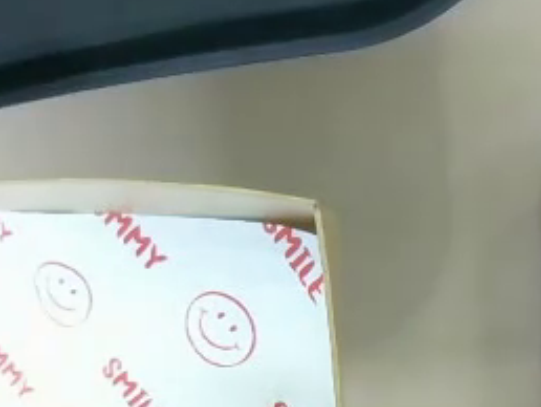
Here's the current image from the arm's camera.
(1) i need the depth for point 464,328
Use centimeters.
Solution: about 33.4 centimeters
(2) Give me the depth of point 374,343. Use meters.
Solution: about 0.343 meters
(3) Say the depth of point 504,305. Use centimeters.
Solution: about 32.9 centimeters
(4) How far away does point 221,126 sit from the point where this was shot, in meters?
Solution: about 0.342 meters
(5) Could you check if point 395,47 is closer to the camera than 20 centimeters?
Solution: no
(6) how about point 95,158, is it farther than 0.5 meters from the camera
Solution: no
